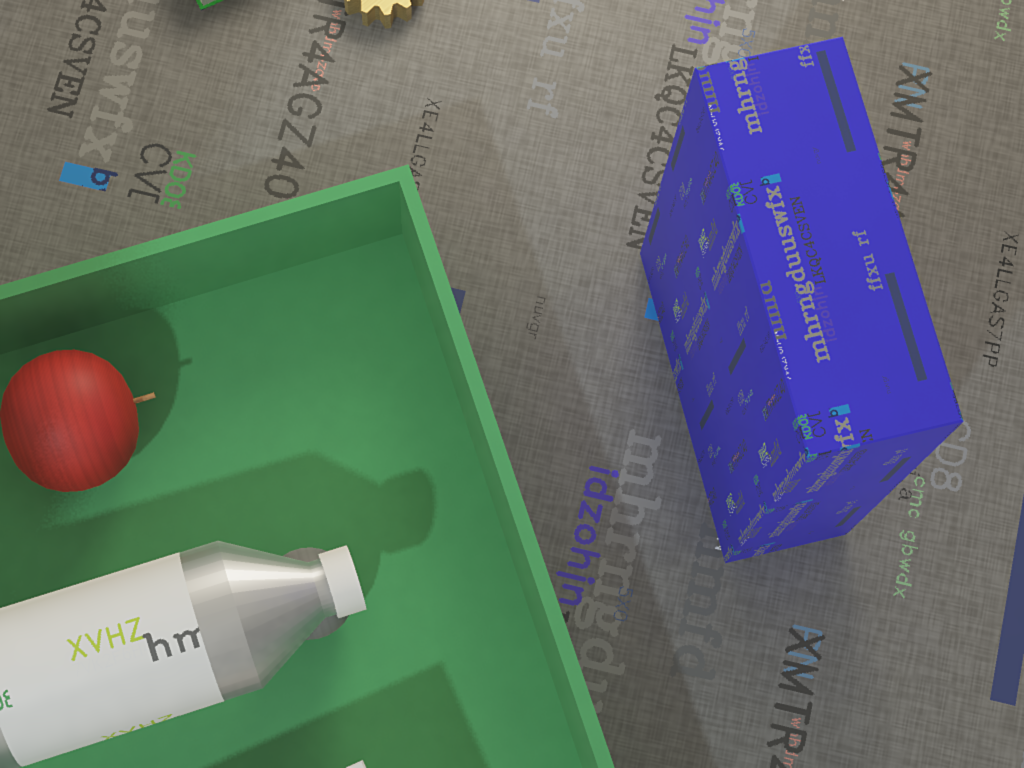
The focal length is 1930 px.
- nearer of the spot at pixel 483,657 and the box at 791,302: box at 791,302
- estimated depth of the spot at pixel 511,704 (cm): 91.2
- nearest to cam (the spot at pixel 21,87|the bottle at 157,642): bottle at 157,642
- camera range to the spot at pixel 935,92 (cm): 100.9
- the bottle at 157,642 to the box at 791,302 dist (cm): 30.4
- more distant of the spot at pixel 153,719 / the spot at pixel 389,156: spot at pixel 389,156
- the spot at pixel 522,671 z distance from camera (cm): 91.7
